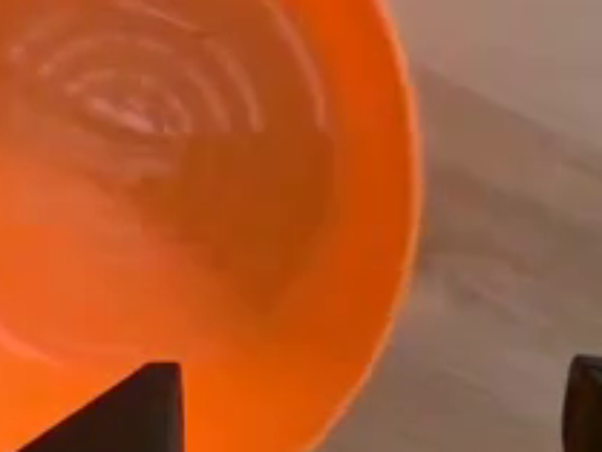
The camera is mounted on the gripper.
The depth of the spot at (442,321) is 18.1 cm.
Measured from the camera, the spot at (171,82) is 17.8 cm away.
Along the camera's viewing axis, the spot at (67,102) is 18.2 cm out.
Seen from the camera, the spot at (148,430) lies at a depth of 8.6 cm.
